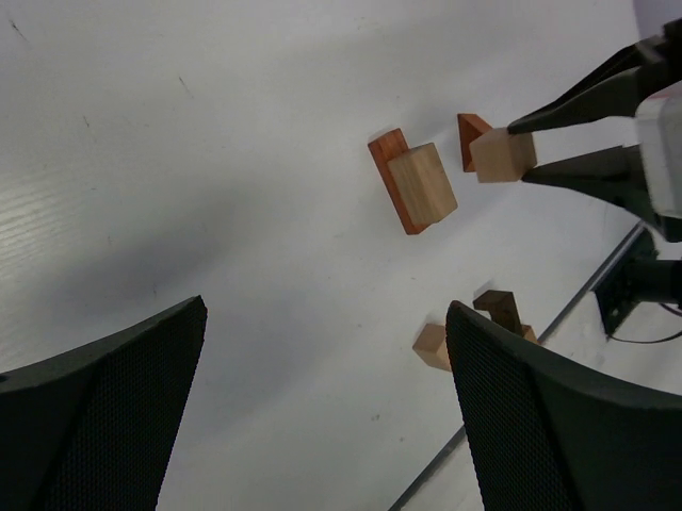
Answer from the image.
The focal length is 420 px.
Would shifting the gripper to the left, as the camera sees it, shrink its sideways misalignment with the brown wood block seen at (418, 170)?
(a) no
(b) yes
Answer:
(a) no
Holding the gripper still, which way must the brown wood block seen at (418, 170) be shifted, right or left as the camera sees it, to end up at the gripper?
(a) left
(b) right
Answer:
(a) left
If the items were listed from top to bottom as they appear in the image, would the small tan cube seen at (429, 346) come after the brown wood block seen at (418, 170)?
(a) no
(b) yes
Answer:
(b) yes
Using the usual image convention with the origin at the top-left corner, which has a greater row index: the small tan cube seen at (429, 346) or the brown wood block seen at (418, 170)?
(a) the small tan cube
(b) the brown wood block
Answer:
(a) the small tan cube
